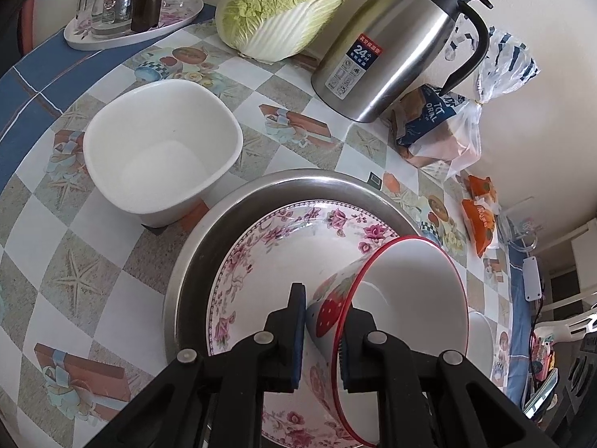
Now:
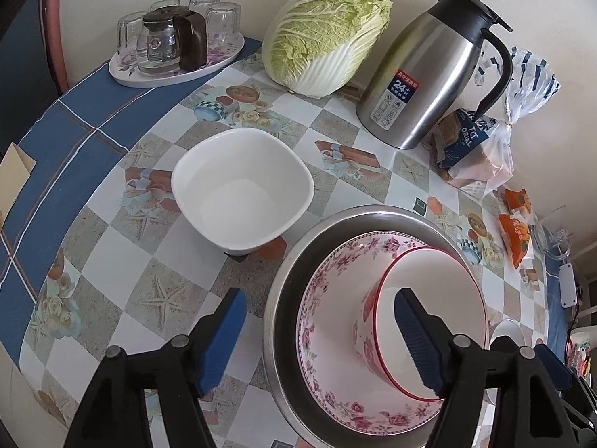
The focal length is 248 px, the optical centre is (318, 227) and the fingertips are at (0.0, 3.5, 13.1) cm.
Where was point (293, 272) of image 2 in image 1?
[207, 244]
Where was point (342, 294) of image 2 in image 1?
[272, 278]
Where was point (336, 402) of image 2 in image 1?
[266, 413]
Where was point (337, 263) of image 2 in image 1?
[265, 236]
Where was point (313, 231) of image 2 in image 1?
[236, 194]
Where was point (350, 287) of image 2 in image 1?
[283, 270]
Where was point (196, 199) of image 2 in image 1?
[116, 160]
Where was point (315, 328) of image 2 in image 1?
[236, 319]
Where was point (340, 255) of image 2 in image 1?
[269, 227]
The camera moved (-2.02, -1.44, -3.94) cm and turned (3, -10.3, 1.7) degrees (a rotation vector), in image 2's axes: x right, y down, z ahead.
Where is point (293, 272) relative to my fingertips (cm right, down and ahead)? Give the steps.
Same point in image 1: (207, 244)
Lens distortion: too large to triangulate
Depth ≈ 17.4 cm
Right of the camera = (x − centre x) × depth ÷ focal length = (293 − 318) × 17.4 ÷ 248 = -1.8 cm
Down from the camera = (y − centre y) × depth ÷ focal length = (272 − 227) × 17.4 ÷ 248 = 3.2 cm
From the fingertips = (right, down, depth) − fingertips = (-1.8, 3.2, 17.4) − (0.0, 3.5, 13.1) = (-1.8, -0.3, 4.3) cm
Between the fingers? no
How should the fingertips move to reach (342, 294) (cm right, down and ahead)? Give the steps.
Same point in image 1: (272, 278)
Lens distortion: small
With the camera's turn undone = (272, 278) rotated by (-3, 10.3, -1.7) degrees = (319, 291)
Disparity in x = 319 − 342 = -23 px
Pixels from centre = 319 − 318 = 1 px
Depth = (focal length × move right − pixels from centre × move ahead) ÷ disparity = (248 × (-2.02) − 1 × (-3.94)) ÷ (-23) = (-500.96 − (-3.94)) ÷ (-23) = -497.02 ÷ (-23) = 21.6 cm
Right of the camera ≈ 2.1 cm
Down from the camera ≈ 6.0 cm
From the fingertips = (right, down, depth) − fingertips = (2.1, 6.0, 21.6) − (0.0, 3.5, 13.1) = (2.1, 2.5, 8.5) cm
Between the fingers? no
